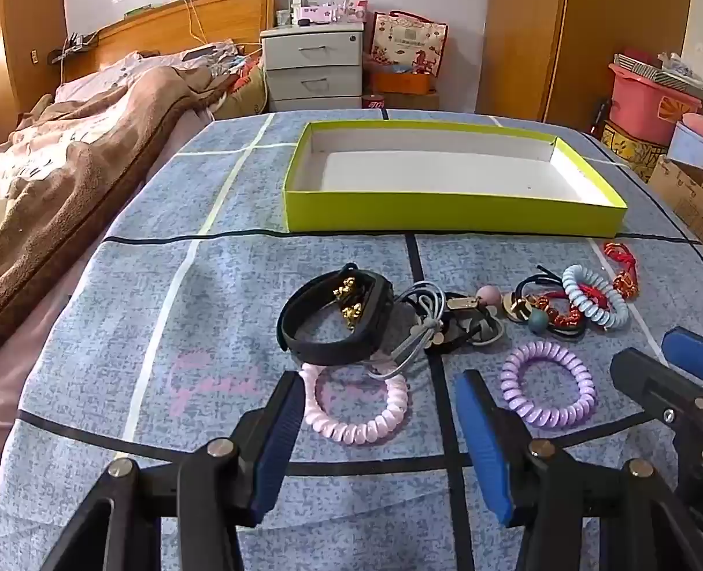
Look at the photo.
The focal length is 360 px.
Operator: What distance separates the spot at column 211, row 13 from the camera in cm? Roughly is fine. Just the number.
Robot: 128
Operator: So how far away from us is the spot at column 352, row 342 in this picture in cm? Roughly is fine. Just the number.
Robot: 16
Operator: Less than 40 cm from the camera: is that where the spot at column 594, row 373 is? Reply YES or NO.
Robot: YES
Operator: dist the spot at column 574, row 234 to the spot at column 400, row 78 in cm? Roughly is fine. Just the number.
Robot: 149
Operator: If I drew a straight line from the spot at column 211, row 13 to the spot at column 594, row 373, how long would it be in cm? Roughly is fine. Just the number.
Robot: 197
